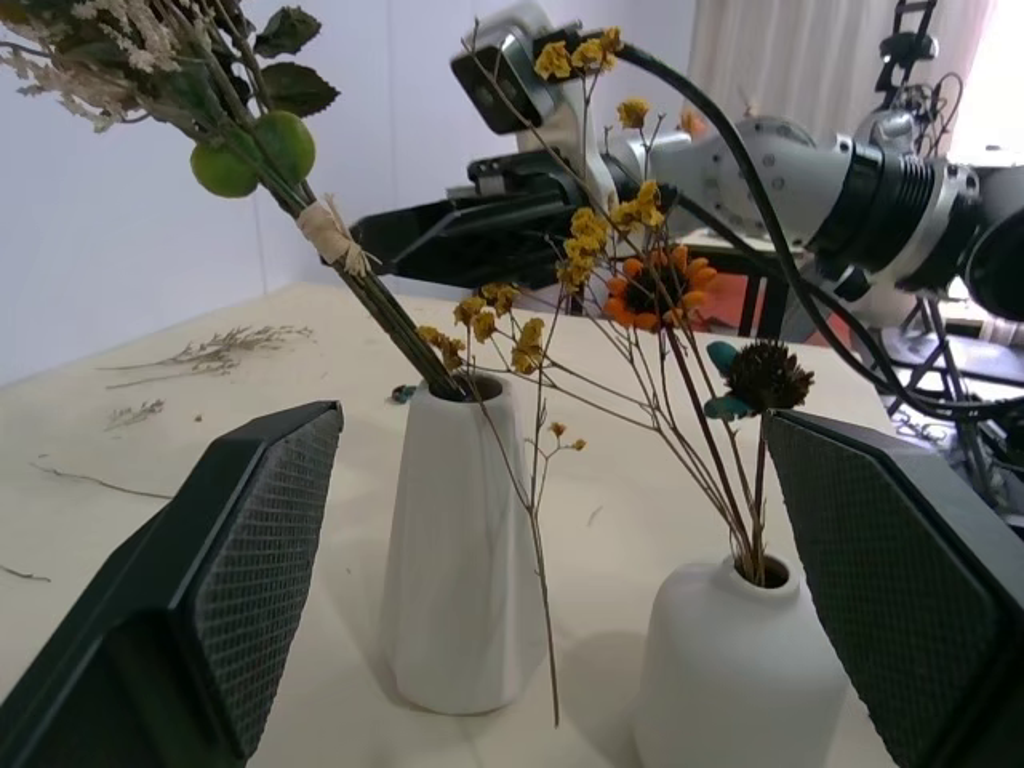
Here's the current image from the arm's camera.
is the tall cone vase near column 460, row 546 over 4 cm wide Yep
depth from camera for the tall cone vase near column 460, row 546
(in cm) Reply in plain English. In this image, the depth of the tall cone vase near column 460, row 546 is roughly 25.0 cm.
